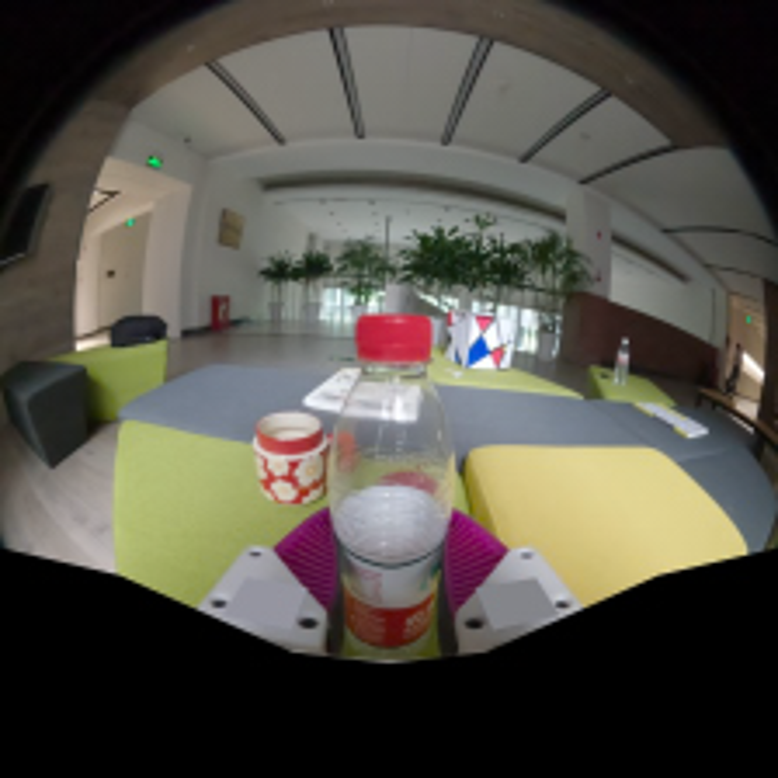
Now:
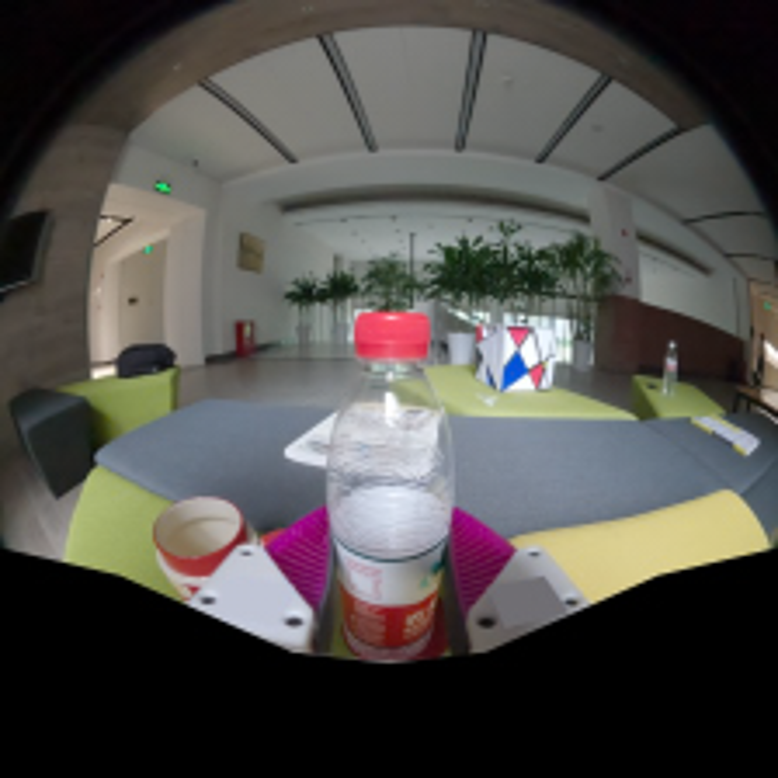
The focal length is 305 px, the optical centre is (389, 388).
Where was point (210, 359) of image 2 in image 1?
[185, 333]
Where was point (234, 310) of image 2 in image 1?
[211, 285]
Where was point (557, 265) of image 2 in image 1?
[528, 260]
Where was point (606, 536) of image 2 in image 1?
[537, 452]
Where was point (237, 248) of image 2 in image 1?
[218, 224]
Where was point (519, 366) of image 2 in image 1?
[482, 348]
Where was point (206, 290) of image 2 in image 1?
[186, 264]
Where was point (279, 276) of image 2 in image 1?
[255, 252]
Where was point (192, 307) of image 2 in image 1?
[171, 281]
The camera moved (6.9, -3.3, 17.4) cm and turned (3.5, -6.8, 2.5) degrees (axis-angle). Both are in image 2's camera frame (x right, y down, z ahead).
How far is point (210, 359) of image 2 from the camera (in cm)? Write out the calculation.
Match in image 1: (185, 333)
Lens distortion: too large to triangulate
Depth ≈ 419.5 cm
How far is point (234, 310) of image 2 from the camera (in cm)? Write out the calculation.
Match in image 1: (211, 285)
Lens distortion: too large to triangulate
Depth ≈ 457.6 cm
